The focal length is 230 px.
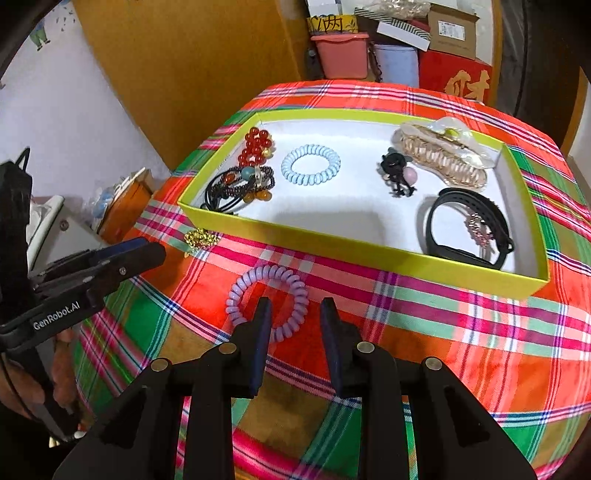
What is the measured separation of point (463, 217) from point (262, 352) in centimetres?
16.7

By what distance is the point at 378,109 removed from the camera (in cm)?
24.1

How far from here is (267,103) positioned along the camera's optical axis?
31.6 cm

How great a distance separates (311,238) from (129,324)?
7.00 inches

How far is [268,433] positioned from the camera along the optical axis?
9.8 cm

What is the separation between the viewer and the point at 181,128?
0.797m

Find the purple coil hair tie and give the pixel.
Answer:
(299, 301)

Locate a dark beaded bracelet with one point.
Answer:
(240, 184)

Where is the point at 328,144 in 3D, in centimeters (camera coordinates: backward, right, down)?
(-21.3, 3.5, -10.6)

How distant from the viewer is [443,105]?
0.227 m

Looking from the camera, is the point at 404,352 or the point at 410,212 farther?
the point at 410,212

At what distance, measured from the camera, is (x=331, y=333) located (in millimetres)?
90

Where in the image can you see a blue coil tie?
(310, 164)

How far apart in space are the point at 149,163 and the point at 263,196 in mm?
1114

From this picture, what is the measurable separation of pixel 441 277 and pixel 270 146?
18.9 centimetres

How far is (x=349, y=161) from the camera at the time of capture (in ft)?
0.632

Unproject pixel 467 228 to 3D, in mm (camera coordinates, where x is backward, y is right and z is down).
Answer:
(-133, 129, -14)

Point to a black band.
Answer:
(467, 225)

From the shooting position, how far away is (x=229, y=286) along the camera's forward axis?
15.6 cm

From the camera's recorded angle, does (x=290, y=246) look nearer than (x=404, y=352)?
No

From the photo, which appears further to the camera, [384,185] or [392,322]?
[384,185]
